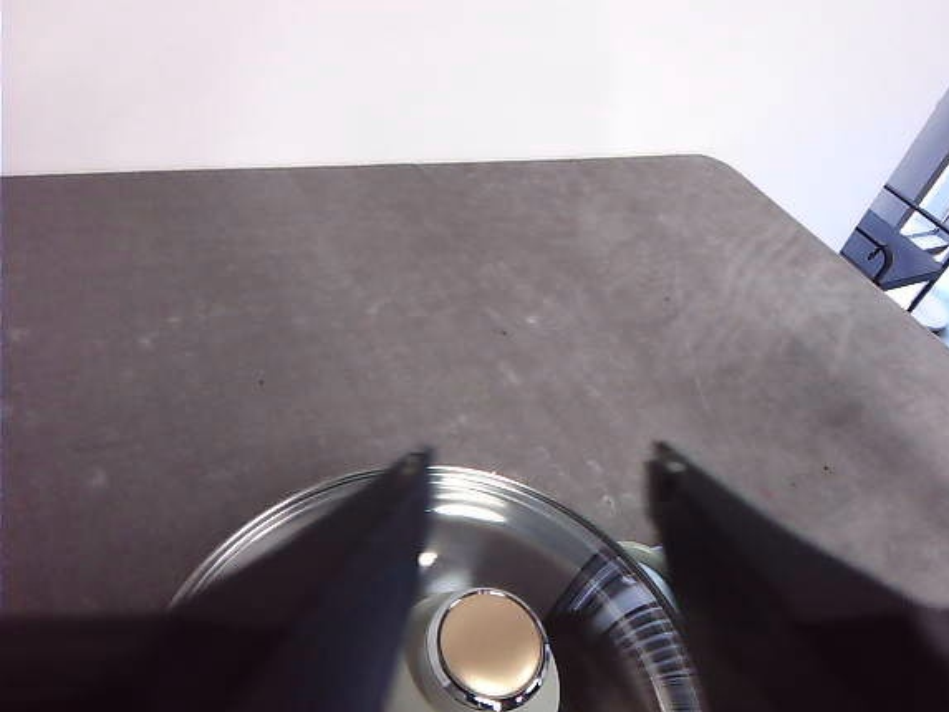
- Move the end effector until it points at the lid seen at (549, 557) — how far in each direction, sideways and vertical?
1. 0.3 cm right, 18.5 cm down
2. 0.3 cm right, 18.5 cm up
- 1.
- In gripper coordinates, how is the knob seen at (491, 646) offset from the fingertips?
1. 1.8 cm left, 13.2 cm down, 9.5 cm forward
2. 1.8 cm left, 13.2 cm up, 9.5 cm forward
- 1.
- depth of the lid seen at (549, 557)
1. 7.5 cm
2. 39.5 cm
3. 22.8 cm
4. 13.1 cm
- 2.
